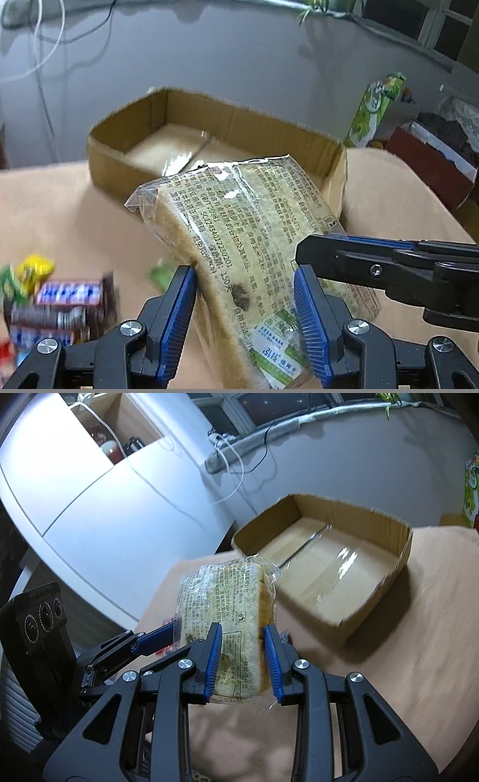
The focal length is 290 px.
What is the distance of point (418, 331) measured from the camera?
0.231 metres

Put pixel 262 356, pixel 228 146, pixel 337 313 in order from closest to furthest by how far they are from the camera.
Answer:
pixel 337 313
pixel 262 356
pixel 228 146

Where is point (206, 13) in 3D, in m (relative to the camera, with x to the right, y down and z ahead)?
(-0.080, -0.426, 0.584)

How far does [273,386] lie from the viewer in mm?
99

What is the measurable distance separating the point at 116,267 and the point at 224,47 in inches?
24.01

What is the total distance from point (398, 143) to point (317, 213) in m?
0.802

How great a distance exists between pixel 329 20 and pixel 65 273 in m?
0.824

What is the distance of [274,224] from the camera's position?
0.132 m

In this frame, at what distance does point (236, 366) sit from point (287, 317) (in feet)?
0.098

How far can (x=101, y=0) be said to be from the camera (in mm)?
479

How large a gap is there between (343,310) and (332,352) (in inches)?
0.77

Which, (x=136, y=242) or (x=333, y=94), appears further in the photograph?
(x=333, y=94)

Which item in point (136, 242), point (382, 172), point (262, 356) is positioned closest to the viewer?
point (262, 356)

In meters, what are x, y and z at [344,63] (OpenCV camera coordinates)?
(0.319, -0.404, 0.786)

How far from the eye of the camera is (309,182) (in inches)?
6.19

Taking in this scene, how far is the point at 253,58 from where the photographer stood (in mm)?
704

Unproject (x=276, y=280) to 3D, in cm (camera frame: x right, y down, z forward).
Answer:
(1.6, 3.6, 11.8)

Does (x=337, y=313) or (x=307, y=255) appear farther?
(x=307, y=255)

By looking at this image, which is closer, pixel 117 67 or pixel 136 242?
pixel 136 242

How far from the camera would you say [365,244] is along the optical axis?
0.105 metres

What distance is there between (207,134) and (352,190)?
0.217 m

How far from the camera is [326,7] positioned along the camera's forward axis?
567mm

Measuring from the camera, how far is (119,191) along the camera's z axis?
28.6 centimetres
